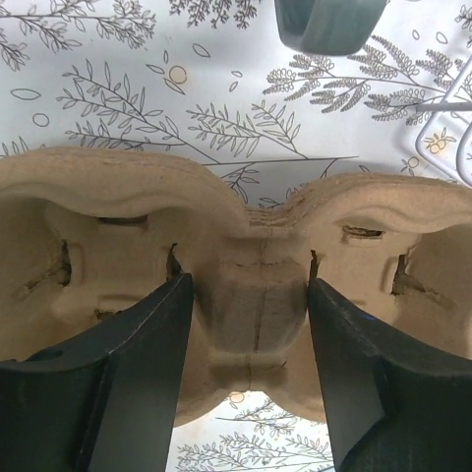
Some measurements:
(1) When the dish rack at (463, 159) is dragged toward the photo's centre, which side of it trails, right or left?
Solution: right
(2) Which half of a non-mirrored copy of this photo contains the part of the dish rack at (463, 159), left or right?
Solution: right
